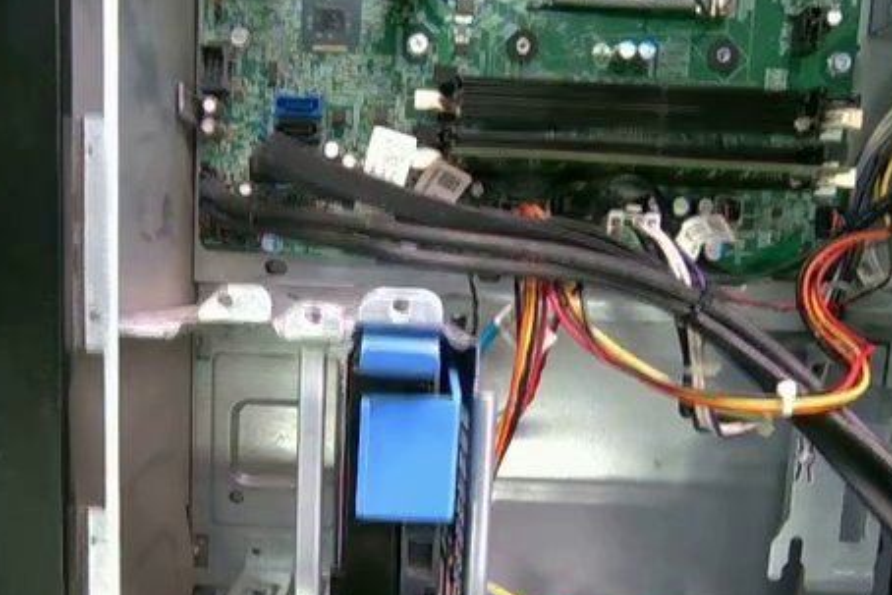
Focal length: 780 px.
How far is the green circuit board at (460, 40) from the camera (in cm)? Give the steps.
Physical size ≈ 24.5 cm
Edges: (201, 40), (859, 40)
Size in the image = 859 − 201 = 658 px
Depth = focal length × physical size ÷ size in the image = 780 × 24.5 ÷ 658 = 29.0 cm
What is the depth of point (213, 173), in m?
0.286
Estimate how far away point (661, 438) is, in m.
0.322
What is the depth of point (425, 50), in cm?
28.5
